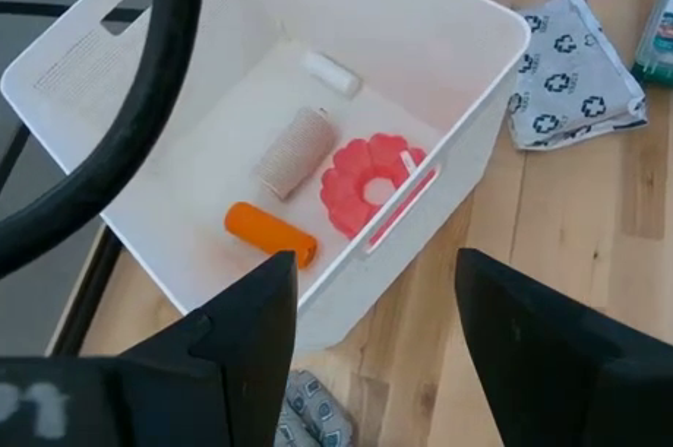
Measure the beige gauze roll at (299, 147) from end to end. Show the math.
Actual size ~ 10.3 cm
Opposite edges: (268, 187), (325, 117)
Size in the image = sqrt((325 - 268)**2 + (187 - 117)**2) = 90 px
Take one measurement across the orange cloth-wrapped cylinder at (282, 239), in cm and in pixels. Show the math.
Actual size ~ 11.1 cm
Opposite edges: (227, 212), (315, 256)
Size in the image = sqrt((315 - 227)**2 + (256 - 212)**2) = 98 px
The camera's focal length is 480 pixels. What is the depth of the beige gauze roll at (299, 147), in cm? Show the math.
Depth = focal length * actual size / size in the image = 480 * 10.3 / 90 = 54.9 cm
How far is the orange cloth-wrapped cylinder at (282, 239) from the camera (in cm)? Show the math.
Depth = focal length * actual size / size in the image = 480 * 11.1 / 98 = 54.4 cm
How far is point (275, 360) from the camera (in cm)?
8.4
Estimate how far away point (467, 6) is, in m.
0.358
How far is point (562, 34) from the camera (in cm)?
50.6
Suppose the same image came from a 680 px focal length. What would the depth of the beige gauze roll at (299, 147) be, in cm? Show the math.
Depth = focal length * actual size / size in the image = 680 * 10.3 / 90 = 77.8 cm
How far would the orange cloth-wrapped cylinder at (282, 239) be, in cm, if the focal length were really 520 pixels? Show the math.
Depth = focal length * actual size / size in the image = 520 * 11.1 / 98 = 58.9 cm
